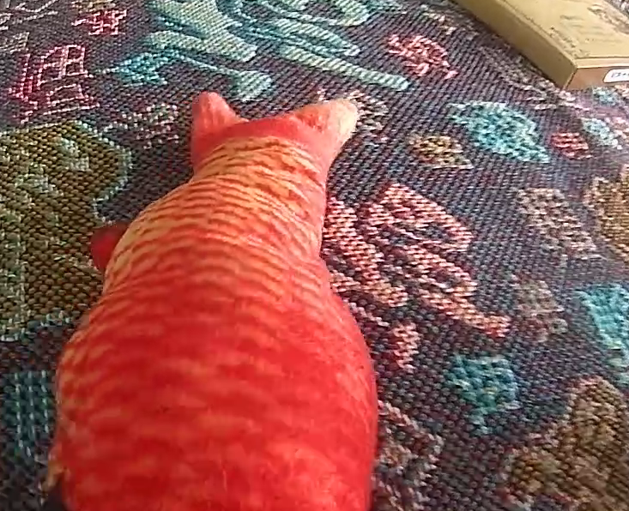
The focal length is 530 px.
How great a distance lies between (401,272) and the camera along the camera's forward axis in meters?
0.172

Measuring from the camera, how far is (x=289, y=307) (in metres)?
0.100

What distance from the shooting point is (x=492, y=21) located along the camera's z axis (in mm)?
305

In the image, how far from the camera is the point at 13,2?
25.7cm

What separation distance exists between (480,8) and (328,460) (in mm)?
317

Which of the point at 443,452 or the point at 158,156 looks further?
the point at 158,156

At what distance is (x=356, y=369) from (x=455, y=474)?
2.28 inches

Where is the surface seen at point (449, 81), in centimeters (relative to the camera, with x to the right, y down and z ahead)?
(7.0, -8.9, 25.4)

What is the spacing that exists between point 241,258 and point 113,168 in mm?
100

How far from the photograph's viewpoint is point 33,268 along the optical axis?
5.82 inches

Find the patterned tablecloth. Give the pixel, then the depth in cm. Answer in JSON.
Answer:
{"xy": [500, 242], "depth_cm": 19.1}

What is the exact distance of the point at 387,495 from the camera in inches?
4.99

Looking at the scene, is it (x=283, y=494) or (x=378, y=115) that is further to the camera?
(x=378, y=115)

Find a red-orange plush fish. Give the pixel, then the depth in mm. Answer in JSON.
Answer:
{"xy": [217, 447], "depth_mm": 77}

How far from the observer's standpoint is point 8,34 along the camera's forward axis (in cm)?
23.3

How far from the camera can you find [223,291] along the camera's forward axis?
9.6 cm

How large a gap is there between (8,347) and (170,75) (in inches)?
5.52

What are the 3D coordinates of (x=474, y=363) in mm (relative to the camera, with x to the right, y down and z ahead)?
(50, 31, 156)

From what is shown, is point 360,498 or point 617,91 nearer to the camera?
point 360,498
